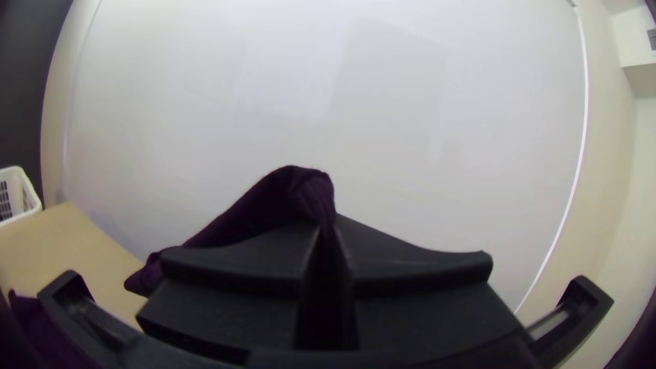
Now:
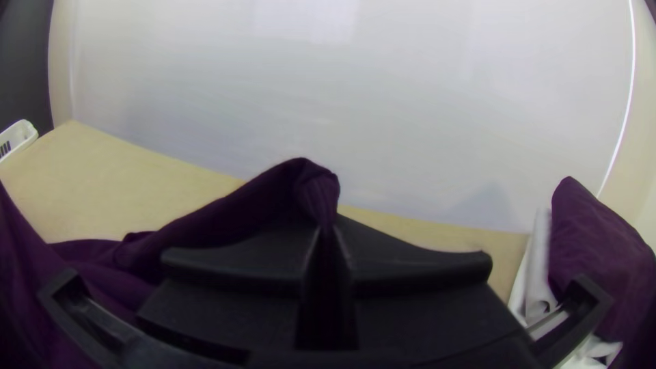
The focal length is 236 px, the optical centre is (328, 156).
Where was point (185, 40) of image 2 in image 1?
[171, 183]
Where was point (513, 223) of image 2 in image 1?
hidden
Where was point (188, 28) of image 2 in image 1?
[173, 173]
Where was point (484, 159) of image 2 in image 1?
hidden
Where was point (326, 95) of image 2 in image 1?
hidden
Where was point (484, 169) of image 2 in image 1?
hidden
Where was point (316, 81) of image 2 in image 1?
hidden
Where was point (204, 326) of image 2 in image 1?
on the gripper
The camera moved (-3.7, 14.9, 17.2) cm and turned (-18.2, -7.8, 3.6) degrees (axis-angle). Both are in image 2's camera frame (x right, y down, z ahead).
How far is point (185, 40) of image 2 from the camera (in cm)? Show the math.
In image 1: (171, 183)
Lens distortion: too large to triangulate
Estimated depth ≈ 34.8 cm
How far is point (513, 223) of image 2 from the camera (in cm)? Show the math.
In image 1: hidden, so can't triangulate
Estimated depth ≈ 40.9 cm
